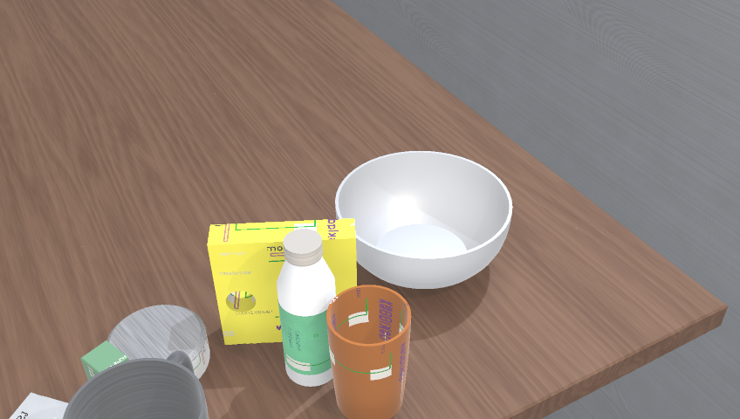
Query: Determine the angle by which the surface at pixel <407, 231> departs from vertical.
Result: 90 degrees
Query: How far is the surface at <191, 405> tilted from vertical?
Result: 3 degrees
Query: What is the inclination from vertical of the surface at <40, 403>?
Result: 90 degrees
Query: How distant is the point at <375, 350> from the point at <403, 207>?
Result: 28.3 cm
